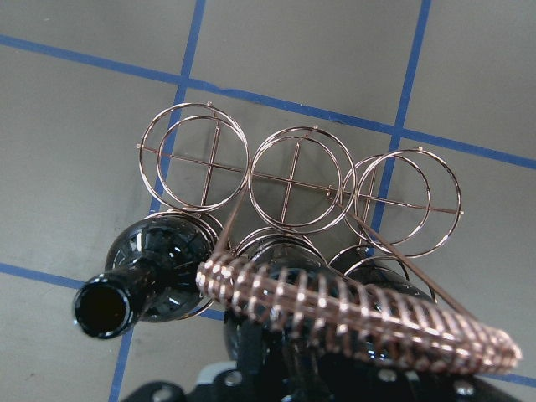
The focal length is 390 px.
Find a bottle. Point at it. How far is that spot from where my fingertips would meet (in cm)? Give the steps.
Where the fingertips would meet: pixel (299, 344), depth ~ 16.0 cm
Bottle: pixel (146, 284), depth ~ 18.7 cm
Forward = object depth - fingertip depth = 18.7 - 16.0 = 2.7 cm
Right of the fingertips ~ -7.2 cm
Down from the fingertips ~ -1.9 cm
Distance = sqrt(forward**2 + right**2 + down**2) = sqrt(2.7**2 + (-7.2)**2 + (-1.9)**2) = 7.9 cm
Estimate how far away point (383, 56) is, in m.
0.415
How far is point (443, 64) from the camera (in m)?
0.417
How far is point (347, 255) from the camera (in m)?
0.415
